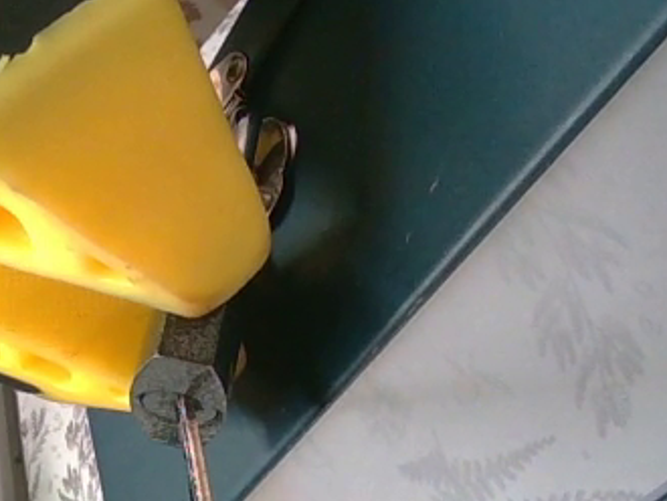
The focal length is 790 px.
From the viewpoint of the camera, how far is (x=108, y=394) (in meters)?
0.125

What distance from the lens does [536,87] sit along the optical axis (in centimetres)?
10.2

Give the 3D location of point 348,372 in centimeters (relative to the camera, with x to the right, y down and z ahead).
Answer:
(0.2, 1.8, 11.8)

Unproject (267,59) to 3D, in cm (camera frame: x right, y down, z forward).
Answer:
(-1.3, -3.5, 14.9)

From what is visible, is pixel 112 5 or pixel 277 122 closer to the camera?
pixel 112 5

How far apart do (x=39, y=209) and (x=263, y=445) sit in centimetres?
6.3

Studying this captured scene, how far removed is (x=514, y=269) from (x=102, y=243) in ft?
0.184

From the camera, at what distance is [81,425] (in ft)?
1.357

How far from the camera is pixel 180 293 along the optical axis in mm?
92

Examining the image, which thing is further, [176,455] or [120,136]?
[176,455]

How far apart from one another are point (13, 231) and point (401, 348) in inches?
2.23

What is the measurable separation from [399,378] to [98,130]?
0.060 meters

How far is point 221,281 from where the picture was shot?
0.095m

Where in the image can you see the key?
(201, 487)

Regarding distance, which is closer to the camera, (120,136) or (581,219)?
(120,136)

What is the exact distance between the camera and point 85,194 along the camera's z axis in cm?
8.4

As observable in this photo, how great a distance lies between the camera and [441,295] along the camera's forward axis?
112 mm

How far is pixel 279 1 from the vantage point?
146 millimetres
